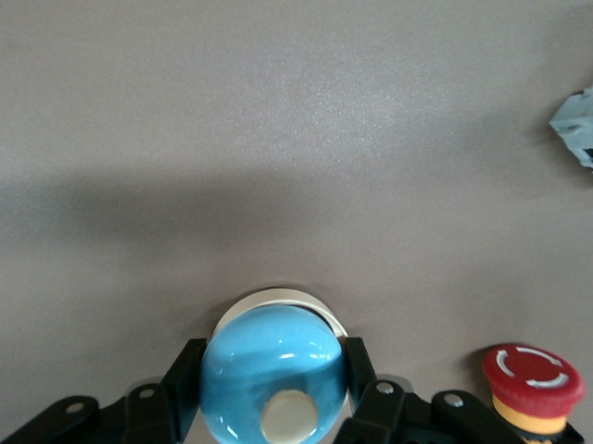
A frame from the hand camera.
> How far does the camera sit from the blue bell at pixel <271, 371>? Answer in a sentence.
I'd estimate 12.1 cm.
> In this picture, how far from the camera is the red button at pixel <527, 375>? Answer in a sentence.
It's about 15.8 cm away.
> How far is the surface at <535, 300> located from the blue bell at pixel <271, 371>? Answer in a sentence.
I get 14.0 cm.
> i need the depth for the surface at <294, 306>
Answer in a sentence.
It's 14.4 cm away.
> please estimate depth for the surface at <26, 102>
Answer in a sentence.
That's 13.6 cm.
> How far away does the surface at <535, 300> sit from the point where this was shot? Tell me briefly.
17.8 cm or so.
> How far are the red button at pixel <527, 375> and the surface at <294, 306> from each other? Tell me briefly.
Estimated: 11.0 cm.
